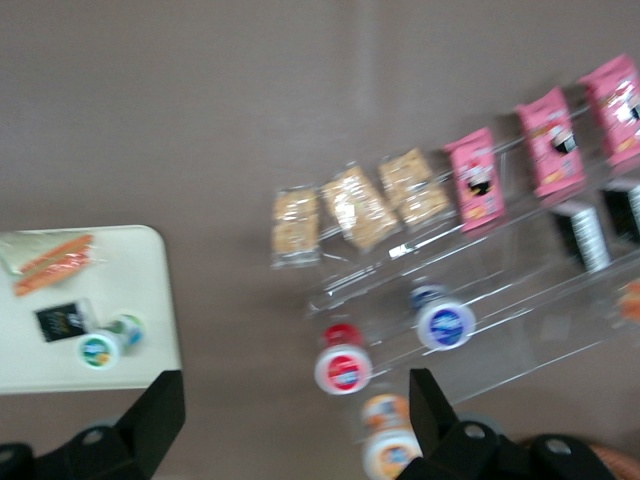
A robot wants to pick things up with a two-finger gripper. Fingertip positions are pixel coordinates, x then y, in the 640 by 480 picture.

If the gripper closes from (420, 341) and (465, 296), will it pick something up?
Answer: Yes

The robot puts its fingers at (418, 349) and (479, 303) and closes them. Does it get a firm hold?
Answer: Yes

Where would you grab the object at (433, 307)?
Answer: [[411, 335], [468, 297]]

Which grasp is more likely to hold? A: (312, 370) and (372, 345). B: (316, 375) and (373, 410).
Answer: A

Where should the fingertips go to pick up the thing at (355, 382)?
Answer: [[307, 360], [377, 359]]

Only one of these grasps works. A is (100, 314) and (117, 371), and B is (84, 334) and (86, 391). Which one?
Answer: A

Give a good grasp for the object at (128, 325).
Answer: [[92, 322], [126, 363]]

